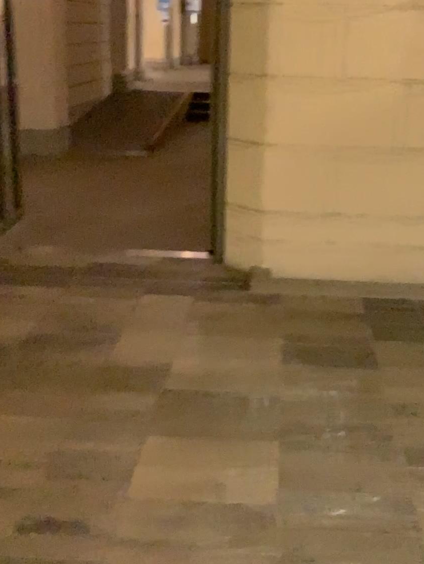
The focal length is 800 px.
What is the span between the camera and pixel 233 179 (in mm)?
4912

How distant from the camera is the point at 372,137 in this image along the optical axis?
4.67 metres

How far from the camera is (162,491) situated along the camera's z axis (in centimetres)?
272

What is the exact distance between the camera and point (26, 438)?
3.04 metres

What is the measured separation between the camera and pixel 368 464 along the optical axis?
9.45 feet

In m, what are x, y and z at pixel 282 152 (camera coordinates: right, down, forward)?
(0.42, -0.77, 4.75)

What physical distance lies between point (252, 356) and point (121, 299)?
3.33ft

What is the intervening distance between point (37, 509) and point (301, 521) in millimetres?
830

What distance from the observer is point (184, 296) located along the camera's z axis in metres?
4.54

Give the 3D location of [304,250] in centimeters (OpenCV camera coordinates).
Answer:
(57, -19, 491)

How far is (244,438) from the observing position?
10.0 feet

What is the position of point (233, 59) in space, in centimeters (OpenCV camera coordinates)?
(13, -134, 475)

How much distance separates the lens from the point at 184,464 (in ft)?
9.43

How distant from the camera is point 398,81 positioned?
4.56 meters
